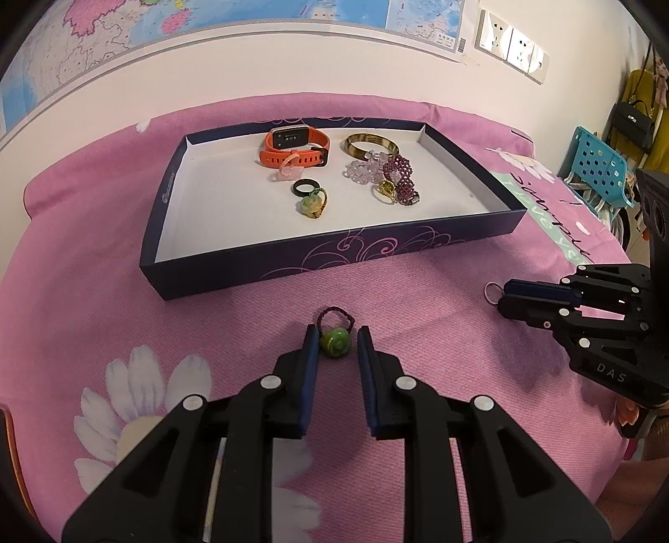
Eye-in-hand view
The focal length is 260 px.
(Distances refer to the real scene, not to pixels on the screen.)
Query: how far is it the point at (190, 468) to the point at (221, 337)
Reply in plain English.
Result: Best guess: 84 mm.
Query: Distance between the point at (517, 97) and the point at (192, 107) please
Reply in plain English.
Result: Best guess: 618 mm.
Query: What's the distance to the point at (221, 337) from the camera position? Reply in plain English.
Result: About 122 mm.
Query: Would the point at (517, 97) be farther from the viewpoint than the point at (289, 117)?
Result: Yes.
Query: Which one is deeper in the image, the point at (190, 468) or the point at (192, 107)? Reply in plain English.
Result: The point at (192, 107).
